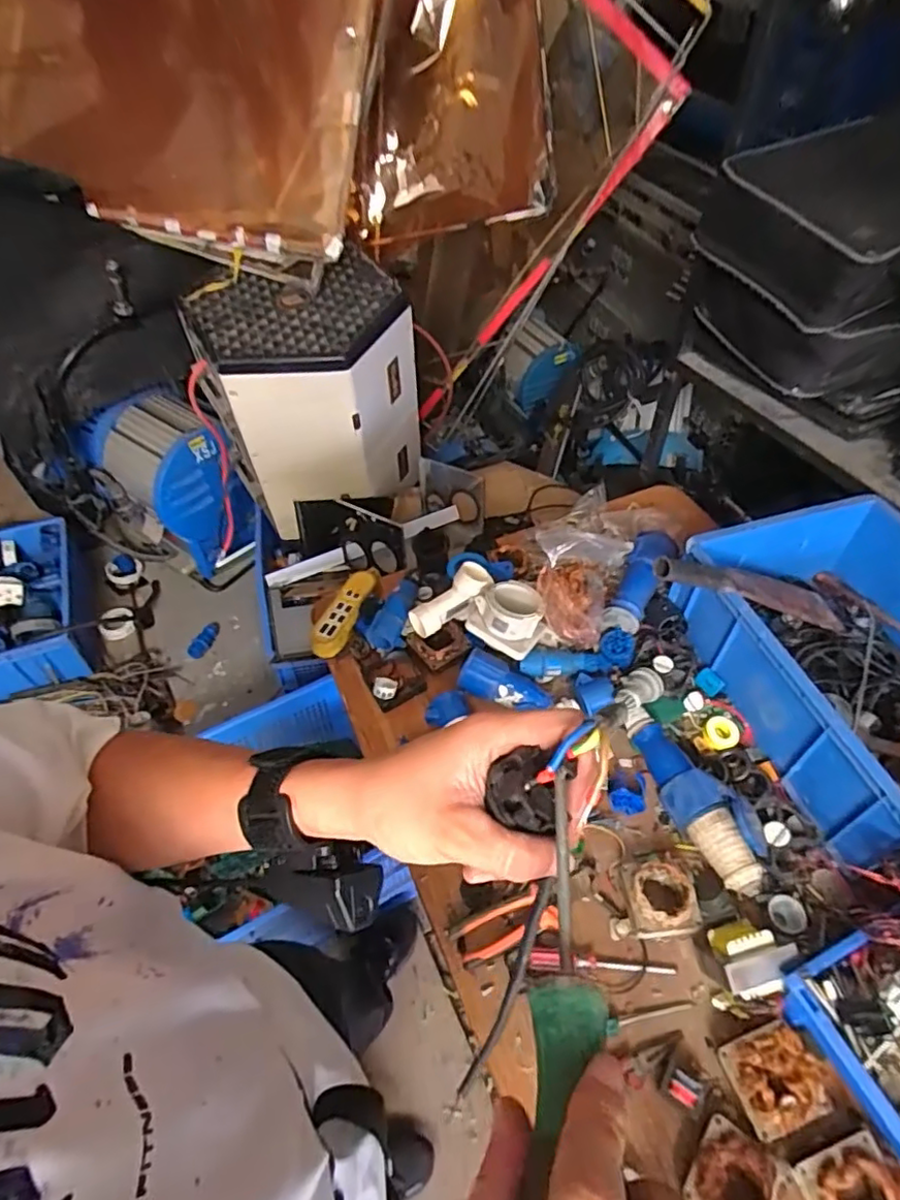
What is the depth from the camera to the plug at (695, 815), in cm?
82.9
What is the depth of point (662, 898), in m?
0.743
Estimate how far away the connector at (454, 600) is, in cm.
99.5
